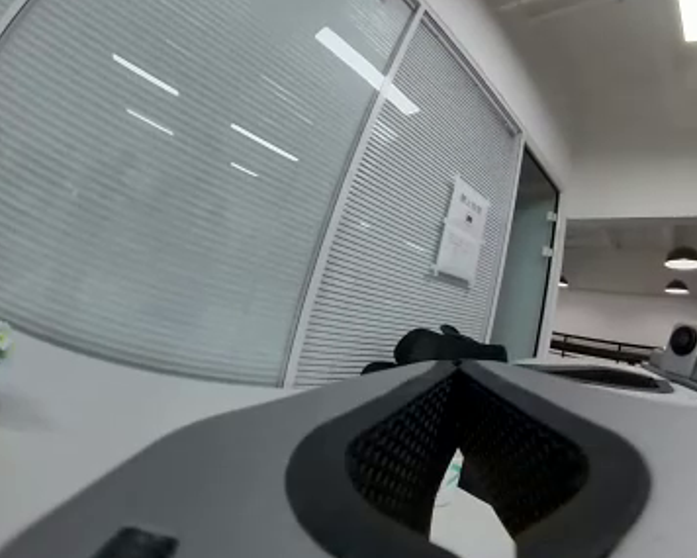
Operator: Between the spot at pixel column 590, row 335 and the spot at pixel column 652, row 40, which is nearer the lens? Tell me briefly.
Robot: The spot at pixel column 652, row 40, by the look of it.
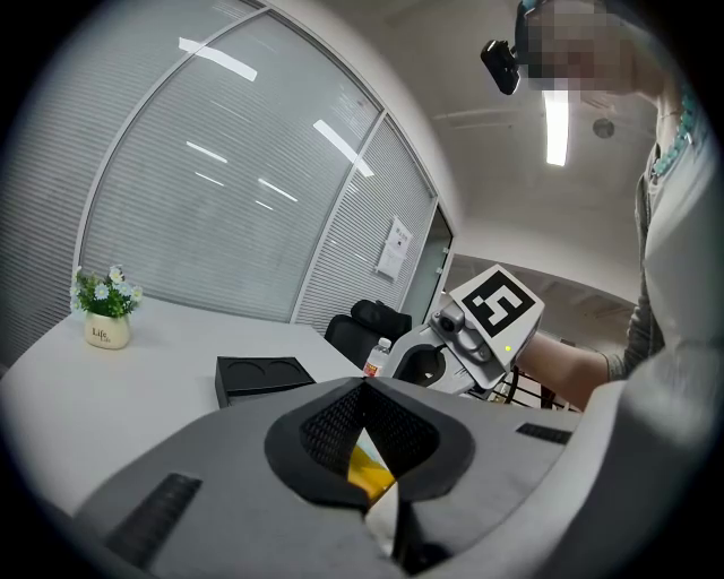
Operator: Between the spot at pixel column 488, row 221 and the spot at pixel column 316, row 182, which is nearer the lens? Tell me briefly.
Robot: The spot at pixel column 316, row 182, by the look of it.
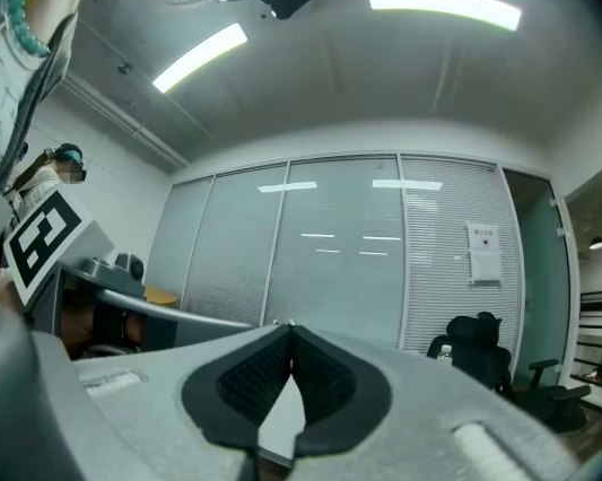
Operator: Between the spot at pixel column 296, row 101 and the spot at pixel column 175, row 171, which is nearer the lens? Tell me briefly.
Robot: The spot at pixel column 296, row 101, by the look of it.
